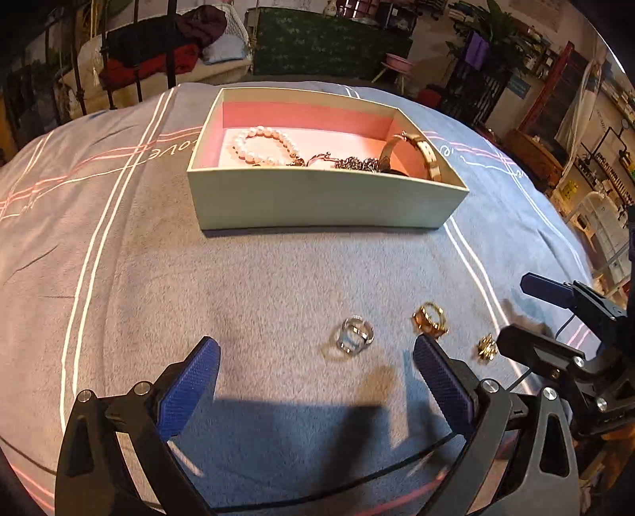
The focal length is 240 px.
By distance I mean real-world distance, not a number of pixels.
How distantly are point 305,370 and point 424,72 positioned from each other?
129.84 inches

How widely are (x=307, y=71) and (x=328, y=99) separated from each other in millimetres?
2444

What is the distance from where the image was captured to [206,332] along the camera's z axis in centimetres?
11.5

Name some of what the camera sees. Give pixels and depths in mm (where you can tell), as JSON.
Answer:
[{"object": "tangled chain", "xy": [353, 163]}, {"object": "grey-blue bedspread", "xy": [258, 286], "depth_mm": 135}, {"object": "gold ring", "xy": [430, 318]}, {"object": "watch", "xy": [413, 153]}, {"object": "pink-lined box", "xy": [318, 199], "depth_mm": 146}, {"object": "gold ornament", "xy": [486, 347], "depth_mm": 139}]

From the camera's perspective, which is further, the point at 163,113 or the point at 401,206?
the point at 163,113

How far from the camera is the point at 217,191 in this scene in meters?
0.12

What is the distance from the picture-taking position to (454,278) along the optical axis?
0.559 feet

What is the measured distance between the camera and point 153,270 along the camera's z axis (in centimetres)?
12.9

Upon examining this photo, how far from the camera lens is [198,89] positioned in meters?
0.28

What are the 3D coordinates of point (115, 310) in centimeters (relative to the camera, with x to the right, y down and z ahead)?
(-12.3, 2.7, 11.0)

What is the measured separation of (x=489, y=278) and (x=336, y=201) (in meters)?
0.15

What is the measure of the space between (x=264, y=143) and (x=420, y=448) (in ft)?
0.89

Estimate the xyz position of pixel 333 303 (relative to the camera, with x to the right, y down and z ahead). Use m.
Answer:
(0.009, 0.020, 0.138)

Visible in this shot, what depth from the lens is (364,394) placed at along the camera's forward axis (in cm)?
11.1

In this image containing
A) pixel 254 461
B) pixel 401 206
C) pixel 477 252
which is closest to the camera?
pixel 254 461

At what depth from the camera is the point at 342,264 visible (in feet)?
0.51

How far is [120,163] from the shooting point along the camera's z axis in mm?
188

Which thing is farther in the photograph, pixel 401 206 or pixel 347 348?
pixel 401 206
